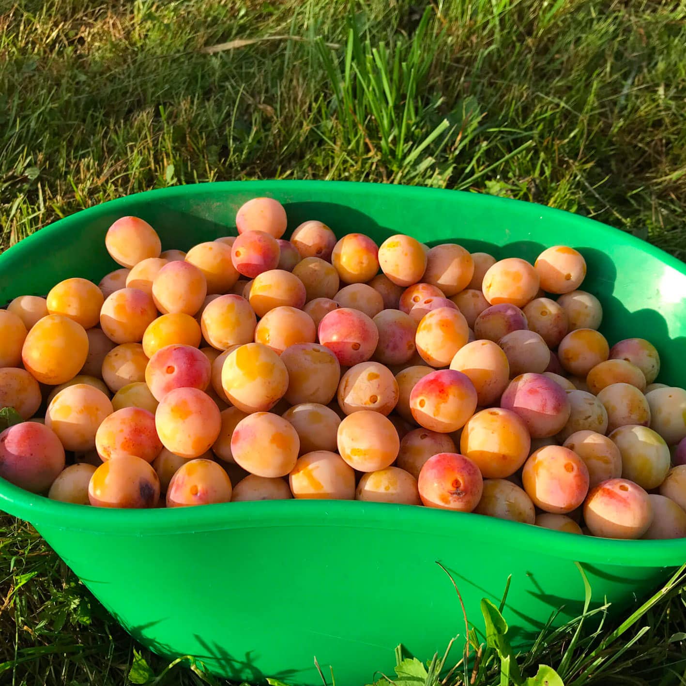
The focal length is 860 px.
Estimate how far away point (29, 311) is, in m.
0.506
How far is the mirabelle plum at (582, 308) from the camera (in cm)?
55.7
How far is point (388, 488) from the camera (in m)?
0.419
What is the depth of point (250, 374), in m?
0.436
